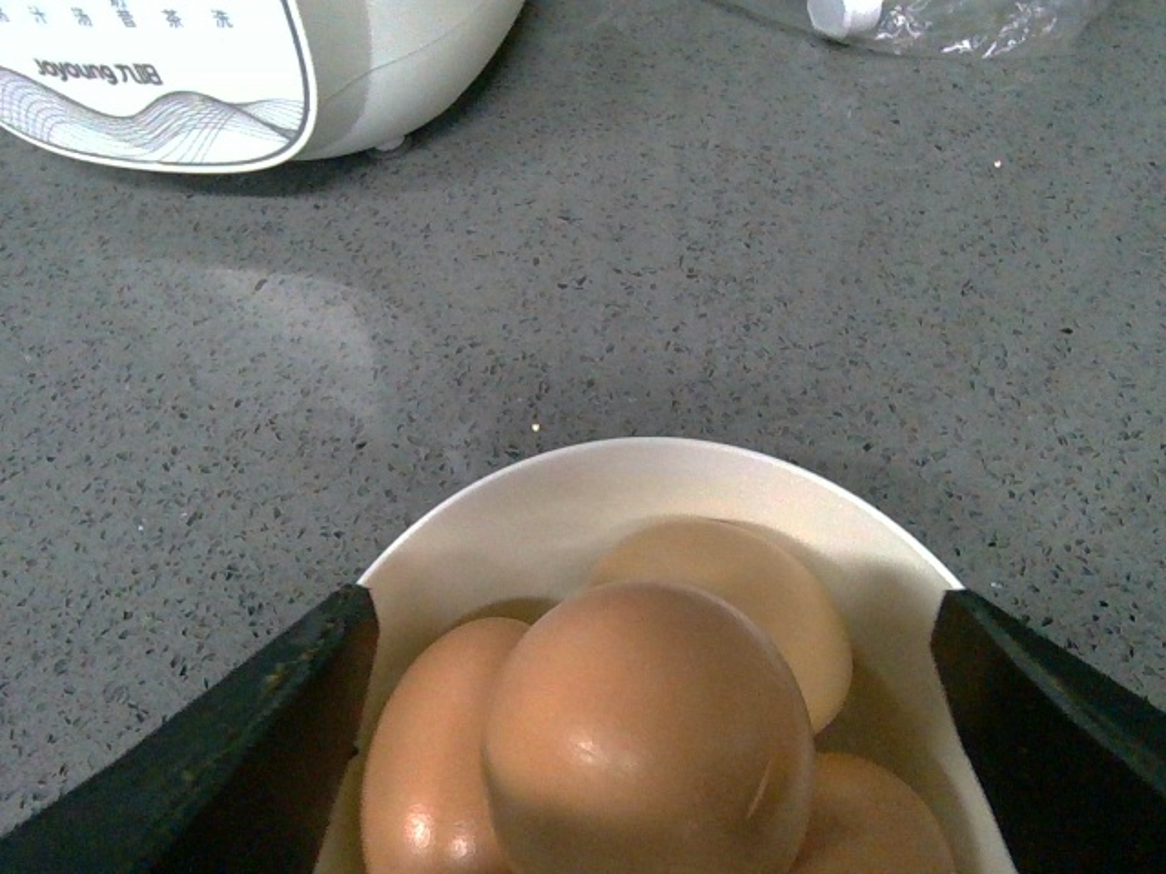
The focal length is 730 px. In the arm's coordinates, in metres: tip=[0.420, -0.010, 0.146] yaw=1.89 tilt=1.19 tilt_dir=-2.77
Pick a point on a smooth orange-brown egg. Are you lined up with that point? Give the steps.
Smooth orange-brown egg: at (647, 731)
Where the gripper would land if lowered straight down: (641, 608)
Offset right in the image: about 0.000 m
Offset up in the image: about -0.021 m
Image right, in the arm's axes = (cos(yaw), sin(yaw)) = (cos(1.89), sin(1.89)) = (-0.314, 0.949)
Image up, in the arm's axes = (-sin(yaw), cos(yaw)) = (-0.949, -0.314)
Move = offset right * image right + offset up * image up = 0.000 * (-0.314, 0.949) + (-0.021) * (-0.949, -0.314) = (0.020, 0.007) m
Goal = tip + move = (0.420, -0.010) + (0.020, 0.007) = (0.440, -0.003) m
Length of the move = sqrt(0.020^2 + 0.007^2) = 0.021 m
Lined up (within 0.02 m)? 0.021 >= 0.02, so no
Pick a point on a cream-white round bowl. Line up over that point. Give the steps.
Cream-white round bowl: at (549, 481)
Where the gripper would land if lowered straight down: (641, 608)
Offset right in the image: about -0.017 m
Offset up in the image: about 0.035 m
Image right, in the arm's axes = (cos(yaw), sin(yaw)) = (cos(1.89), sin(1.89)) = (-0.314, 0.949)
Image up, in the arm's axes = (-sin(yaw), cos(yaw)) = (-0.949, -0.314)
Move = offset right * image right + offset up * image up = -0.017 * (-0.314, 0.949) + 0.035 * (-0.949, -0.314) = (-0.028, -0.027) m
Goal = tip + move = (0.420, -0.010) + (-0.028, -0.027) = (0.392, -0.037) m
Length of the move = sqrt((-0.028)^2 + (-0.027)^2) = 0.039 m
Lined up already (within 0.02 m)? 0.039 >= 0.02, so no
